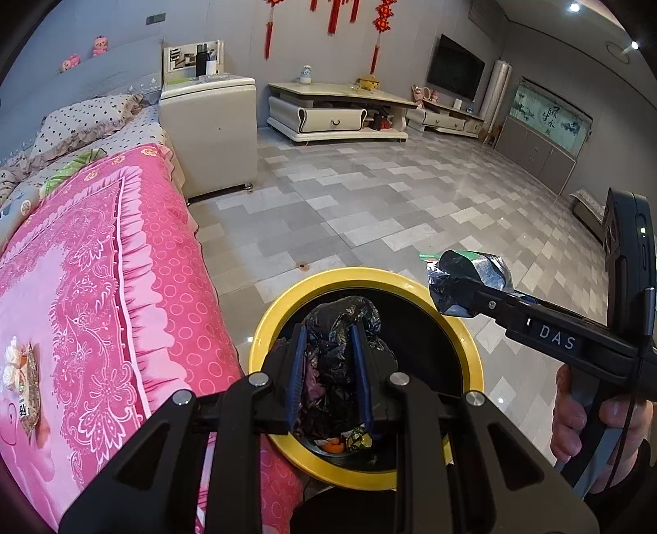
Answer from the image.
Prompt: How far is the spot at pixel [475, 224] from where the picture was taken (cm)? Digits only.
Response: 139.8

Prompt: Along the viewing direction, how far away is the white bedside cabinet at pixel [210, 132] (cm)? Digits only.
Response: 92.8

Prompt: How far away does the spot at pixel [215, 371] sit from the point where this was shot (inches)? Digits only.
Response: 7.5

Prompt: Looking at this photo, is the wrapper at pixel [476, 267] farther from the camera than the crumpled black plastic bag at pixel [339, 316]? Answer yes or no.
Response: Yes.

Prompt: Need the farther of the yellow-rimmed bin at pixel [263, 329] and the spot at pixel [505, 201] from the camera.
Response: spot at pixel [505, 201]

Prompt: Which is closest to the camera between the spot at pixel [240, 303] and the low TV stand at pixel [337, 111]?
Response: spot at pixel [240, 303]

